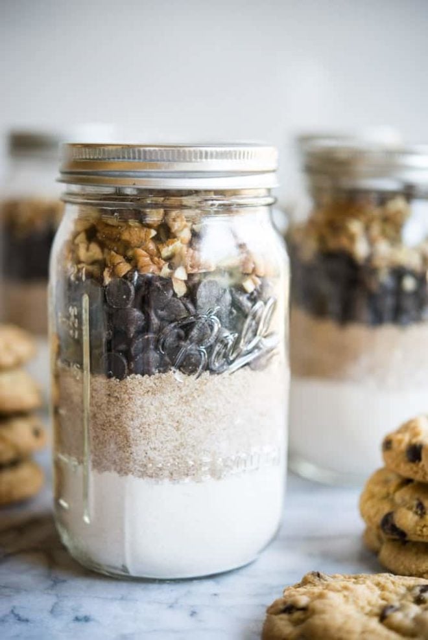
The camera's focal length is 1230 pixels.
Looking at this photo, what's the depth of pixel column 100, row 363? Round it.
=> The camera is 51 centimeters from pixel column 100, row 363.
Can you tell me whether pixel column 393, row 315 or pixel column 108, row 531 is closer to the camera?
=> Pixel column 108, row 531 is closest.
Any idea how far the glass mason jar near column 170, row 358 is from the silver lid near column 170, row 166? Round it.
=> It's about 8 centimeters.
